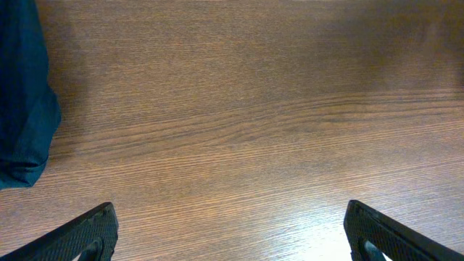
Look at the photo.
Determine the displacement, expressed in the gripper frame, that brings the fingertips to the dark garment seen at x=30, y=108. Roughly is fine.
Answer: left 17 cm / up 0 cm / forward 11 cm
